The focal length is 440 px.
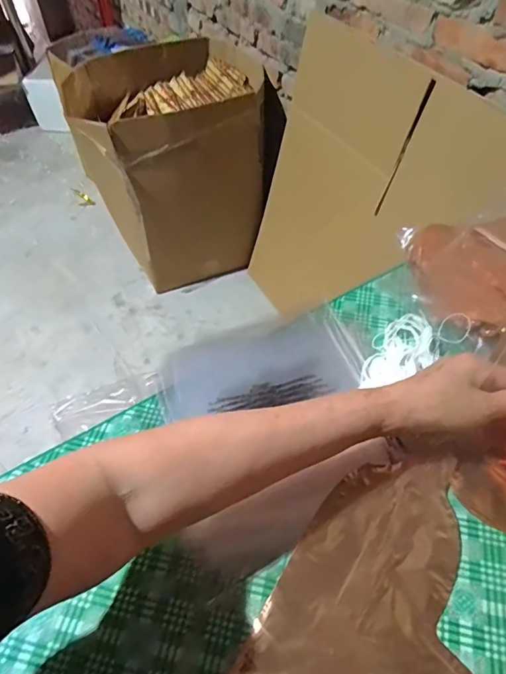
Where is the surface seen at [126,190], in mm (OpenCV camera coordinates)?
(-336, -389, 1175)

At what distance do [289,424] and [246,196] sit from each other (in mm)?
1100

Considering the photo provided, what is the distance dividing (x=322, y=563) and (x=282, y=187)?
1.099m

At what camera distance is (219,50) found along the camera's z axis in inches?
51.77

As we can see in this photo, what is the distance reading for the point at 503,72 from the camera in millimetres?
719

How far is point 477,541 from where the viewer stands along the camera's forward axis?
376mm

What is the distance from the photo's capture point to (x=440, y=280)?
1.691ft

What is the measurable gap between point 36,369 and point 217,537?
3.697 ft

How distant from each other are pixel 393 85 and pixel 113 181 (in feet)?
2.307

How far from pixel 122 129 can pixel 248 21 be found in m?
0.469

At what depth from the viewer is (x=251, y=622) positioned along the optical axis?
34.7cm

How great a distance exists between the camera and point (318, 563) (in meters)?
0.368

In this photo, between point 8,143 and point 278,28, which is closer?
point 278,28

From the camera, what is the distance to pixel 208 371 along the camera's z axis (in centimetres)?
47.1

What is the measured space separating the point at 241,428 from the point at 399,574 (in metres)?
0.182

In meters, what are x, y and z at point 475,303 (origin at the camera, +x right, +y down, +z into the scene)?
(0.243, -0.036, 0.483)

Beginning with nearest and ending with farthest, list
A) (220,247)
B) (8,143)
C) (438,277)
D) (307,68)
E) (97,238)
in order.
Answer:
1. (438,277)
2. (307,68)
3. (220,247)
4. (97,238)
5. (8,143)

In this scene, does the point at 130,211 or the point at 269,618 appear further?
the point at 130,211

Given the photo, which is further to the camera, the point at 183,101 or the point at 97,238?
the point at 97,238

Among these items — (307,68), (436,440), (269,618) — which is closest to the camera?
(269,618)

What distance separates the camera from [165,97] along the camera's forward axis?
4.290 ft

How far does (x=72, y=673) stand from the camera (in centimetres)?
32.8

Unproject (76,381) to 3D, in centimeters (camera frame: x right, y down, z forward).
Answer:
(-51.3, 13.0, 128.9)
